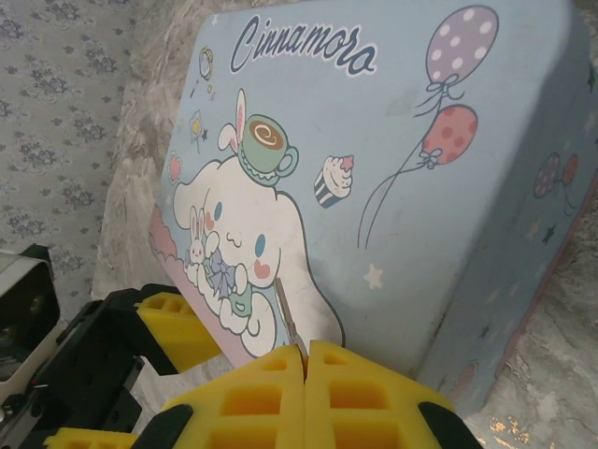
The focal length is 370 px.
Range to the key @ (288, 313) (metres)? -> 0.11 m
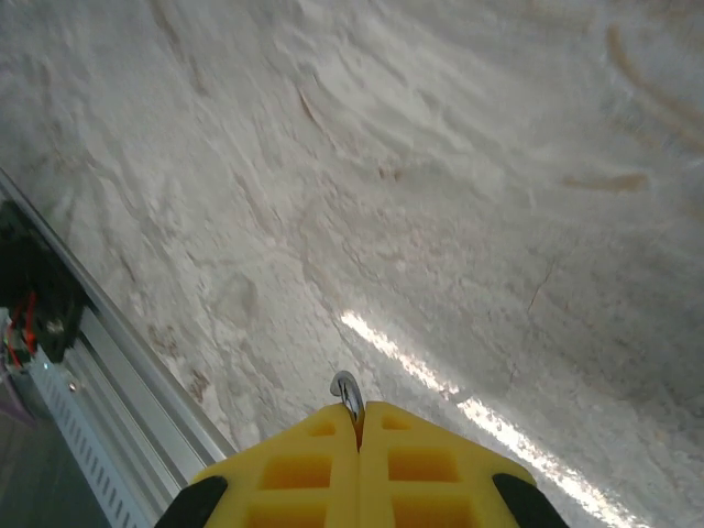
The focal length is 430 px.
Range to the point at (202, 435) (metres)? -> 0.25 m
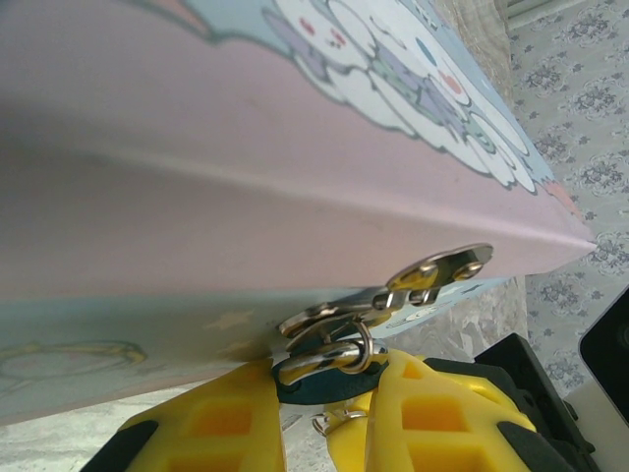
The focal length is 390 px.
Range to the small teal padlock @ (329, 382) (metres)? -> 0.08 m
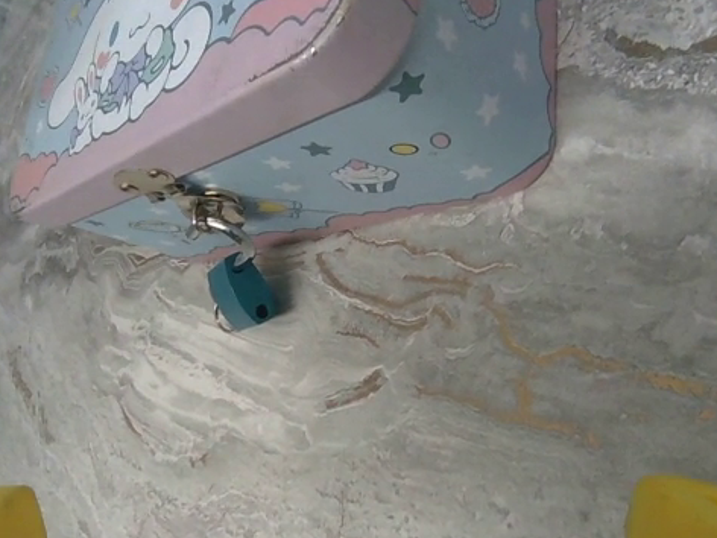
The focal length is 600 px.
Range to the padlock @ (246, 295) (metres)? -> 0.20 m
